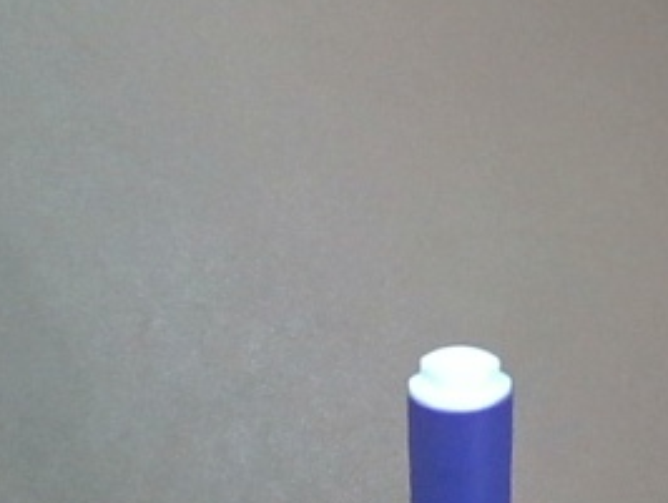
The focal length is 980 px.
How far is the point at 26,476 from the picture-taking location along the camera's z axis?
28.8cm

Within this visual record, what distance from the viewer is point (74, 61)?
1.127 ft

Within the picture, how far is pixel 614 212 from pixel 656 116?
4.8 cm

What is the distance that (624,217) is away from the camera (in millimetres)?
338

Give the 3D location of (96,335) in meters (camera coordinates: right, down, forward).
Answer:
(-0.068, 0.025, 0.306)

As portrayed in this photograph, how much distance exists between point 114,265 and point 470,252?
11.3cm

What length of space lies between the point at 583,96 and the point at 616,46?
0.098ft

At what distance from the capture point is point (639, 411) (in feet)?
1.01

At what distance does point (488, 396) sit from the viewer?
141 millimetres

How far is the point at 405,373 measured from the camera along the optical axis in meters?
0.31

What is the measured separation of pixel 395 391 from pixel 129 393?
0.255 feet

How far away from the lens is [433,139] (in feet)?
1.13

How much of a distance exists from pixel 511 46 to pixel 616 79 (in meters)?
0.04

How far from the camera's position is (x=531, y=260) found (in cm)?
32.8

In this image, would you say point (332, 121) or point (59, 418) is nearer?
point (59, 418)

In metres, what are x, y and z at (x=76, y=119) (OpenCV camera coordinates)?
(-0.081, -0.043, 0.335)

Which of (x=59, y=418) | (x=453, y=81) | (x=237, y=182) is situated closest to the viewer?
(x=59, y=418)

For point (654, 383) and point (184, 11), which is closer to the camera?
point (654, 383)

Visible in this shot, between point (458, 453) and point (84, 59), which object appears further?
point (84, 59)

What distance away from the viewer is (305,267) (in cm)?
32.0

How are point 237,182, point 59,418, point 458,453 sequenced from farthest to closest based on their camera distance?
point 237,182
point 59,418
point 458,453

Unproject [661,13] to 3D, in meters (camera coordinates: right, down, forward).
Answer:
(0.133, -0.097, 0.378)

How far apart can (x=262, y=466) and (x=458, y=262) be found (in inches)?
3.57
